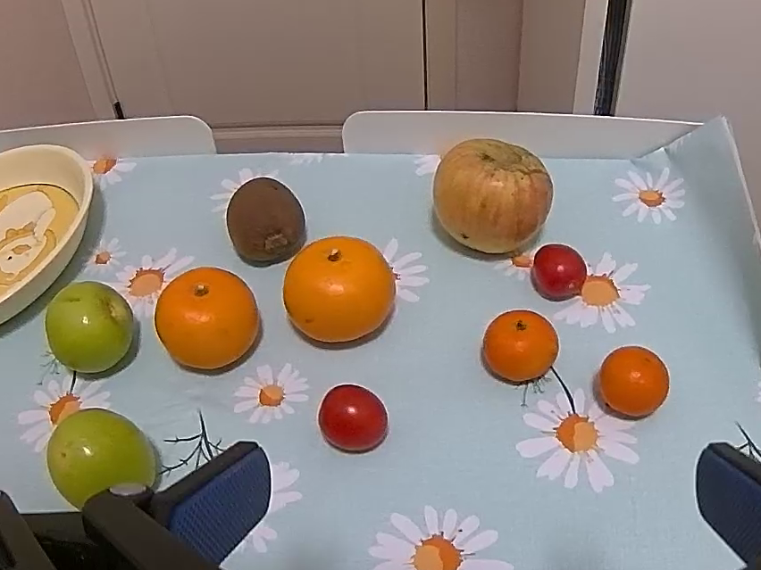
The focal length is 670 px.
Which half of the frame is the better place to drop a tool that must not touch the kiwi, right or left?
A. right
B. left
A. right
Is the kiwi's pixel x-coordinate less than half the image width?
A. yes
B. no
A. yes
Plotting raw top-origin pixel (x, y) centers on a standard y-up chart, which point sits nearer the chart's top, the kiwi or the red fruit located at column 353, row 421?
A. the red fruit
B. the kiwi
A. the red fruit
